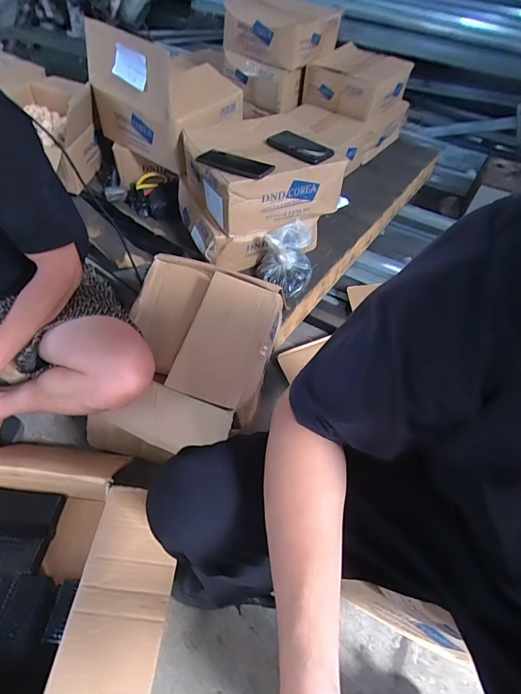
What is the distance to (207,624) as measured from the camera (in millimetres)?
653

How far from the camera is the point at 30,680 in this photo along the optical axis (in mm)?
569

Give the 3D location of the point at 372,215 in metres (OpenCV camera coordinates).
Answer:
(0.377, -0.442, 1.252)

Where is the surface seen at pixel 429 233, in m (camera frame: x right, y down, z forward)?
(0.626, -0.422, 1.380)

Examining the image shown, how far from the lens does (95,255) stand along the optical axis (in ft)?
3.809

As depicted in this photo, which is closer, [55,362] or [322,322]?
[55,362]

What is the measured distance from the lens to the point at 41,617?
2.034 ft

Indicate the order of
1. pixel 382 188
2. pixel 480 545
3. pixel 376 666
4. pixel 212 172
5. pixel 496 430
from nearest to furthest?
pixel 496 430 → pixel 480 545 → pixel 376 666 → pixel 212 172 → pixel 382 188

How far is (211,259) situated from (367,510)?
0.715 m

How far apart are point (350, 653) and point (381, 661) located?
5.4 centimetres

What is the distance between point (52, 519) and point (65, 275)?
1.530 ft

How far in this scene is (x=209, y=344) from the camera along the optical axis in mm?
730

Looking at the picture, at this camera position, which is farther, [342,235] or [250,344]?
[342,235]

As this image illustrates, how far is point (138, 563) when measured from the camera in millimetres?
580

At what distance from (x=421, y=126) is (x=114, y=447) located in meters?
2.493

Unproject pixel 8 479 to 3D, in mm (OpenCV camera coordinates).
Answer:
(-486, 255, 717)

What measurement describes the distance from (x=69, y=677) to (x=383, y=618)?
0.516 metres

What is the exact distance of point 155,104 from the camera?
0.966 meters

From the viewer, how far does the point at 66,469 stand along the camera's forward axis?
66.1 cm

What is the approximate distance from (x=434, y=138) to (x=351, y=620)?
2506mm

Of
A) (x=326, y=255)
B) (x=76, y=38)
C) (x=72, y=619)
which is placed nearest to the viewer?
(x=72, y=619)

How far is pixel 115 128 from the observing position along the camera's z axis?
1.088m

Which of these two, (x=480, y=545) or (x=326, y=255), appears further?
(x=326, y=255)
